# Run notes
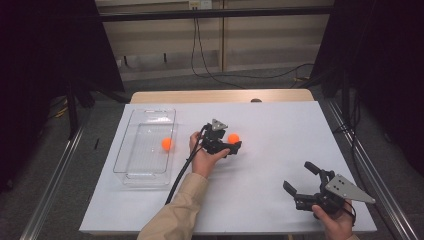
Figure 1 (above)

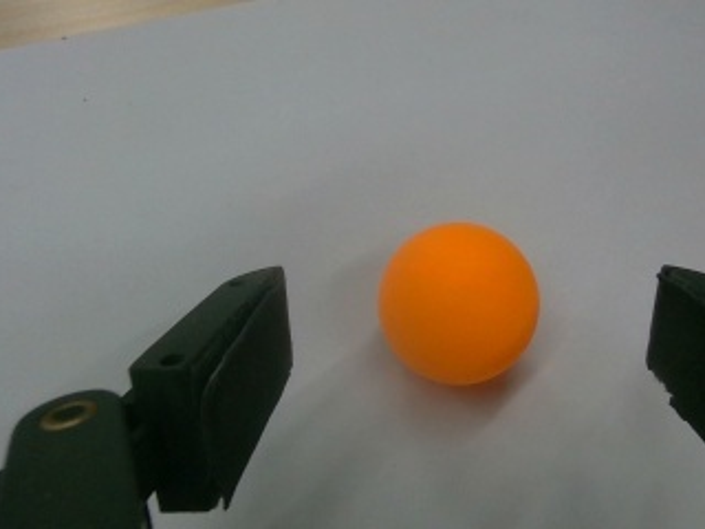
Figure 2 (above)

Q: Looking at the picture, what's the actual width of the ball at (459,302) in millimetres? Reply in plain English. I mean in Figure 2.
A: Something like 37 millimetres.
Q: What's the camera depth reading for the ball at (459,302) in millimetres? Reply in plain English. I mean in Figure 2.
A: Roughly 105 millimetres.
